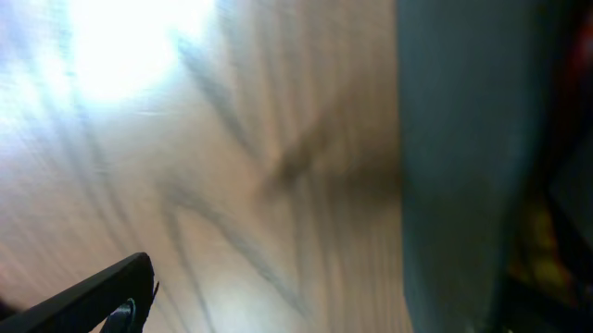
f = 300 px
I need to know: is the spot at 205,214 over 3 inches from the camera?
yes

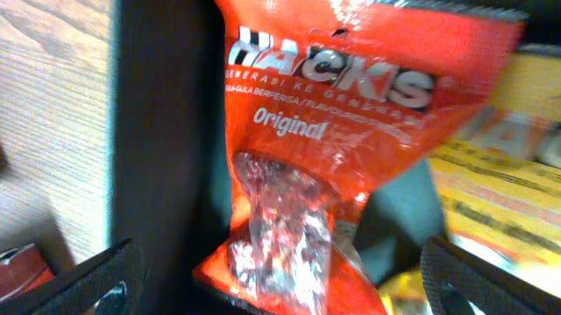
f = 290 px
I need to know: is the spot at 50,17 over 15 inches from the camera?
no

